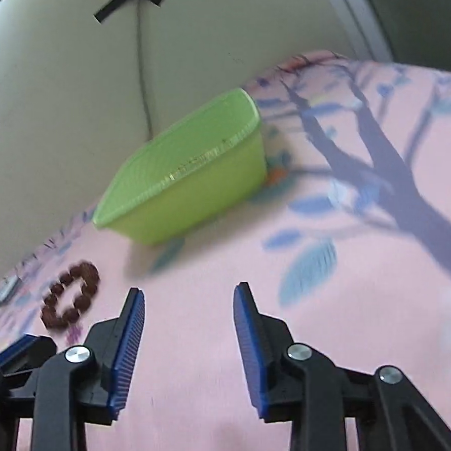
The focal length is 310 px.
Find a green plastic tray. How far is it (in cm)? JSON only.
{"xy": [206, 163], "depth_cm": 22.1}
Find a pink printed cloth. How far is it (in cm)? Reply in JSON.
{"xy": [417, 227], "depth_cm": 13.3}
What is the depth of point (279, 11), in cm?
40.2
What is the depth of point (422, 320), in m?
0.102
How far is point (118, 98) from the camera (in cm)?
45.5
